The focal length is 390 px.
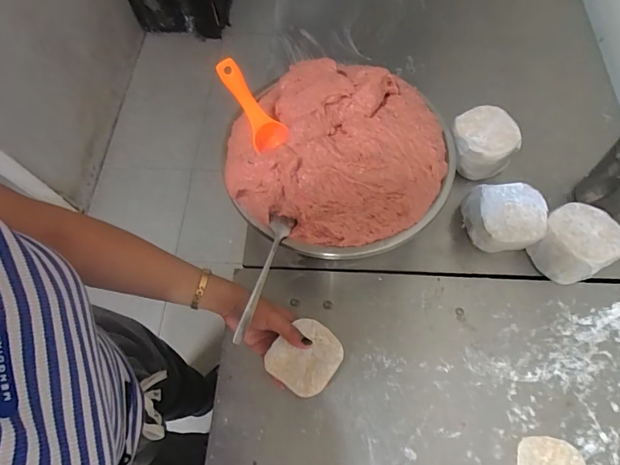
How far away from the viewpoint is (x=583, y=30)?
0.72m

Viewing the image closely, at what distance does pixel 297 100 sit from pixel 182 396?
2.816 ft

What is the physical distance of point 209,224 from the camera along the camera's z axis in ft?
4.85

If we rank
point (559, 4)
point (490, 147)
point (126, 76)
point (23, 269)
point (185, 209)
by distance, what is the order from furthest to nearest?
point (126, 76) > point (185, 209) > point (559, 4) > point (490, 147) > point (23, 269)

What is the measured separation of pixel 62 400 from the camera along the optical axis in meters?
0.24

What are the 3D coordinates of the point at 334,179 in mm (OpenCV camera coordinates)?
(27, -58, 429)

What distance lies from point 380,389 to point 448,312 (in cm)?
13.7

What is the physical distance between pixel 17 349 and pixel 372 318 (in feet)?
1.32

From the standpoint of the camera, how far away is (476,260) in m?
0.56

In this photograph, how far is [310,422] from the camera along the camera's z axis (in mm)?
480

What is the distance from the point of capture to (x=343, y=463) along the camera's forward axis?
1.522 feet

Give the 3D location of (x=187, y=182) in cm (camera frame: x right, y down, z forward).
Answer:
(-50.2, -20.7, 158.8)

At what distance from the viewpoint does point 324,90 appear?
0.44m

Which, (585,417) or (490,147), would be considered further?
(490,147)

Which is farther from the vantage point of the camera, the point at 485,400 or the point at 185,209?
the point at 185,209

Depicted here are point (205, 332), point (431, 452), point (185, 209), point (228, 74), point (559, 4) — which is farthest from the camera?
point (185, 209)

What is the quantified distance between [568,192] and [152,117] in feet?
5.49

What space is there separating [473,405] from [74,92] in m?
1.70

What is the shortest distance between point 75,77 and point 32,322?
1.63 m

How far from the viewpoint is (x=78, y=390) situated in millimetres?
249

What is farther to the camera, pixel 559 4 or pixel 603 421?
pixel 559 4

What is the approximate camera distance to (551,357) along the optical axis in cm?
49.8

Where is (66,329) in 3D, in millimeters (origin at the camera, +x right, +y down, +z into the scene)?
(-161, 64, 258)
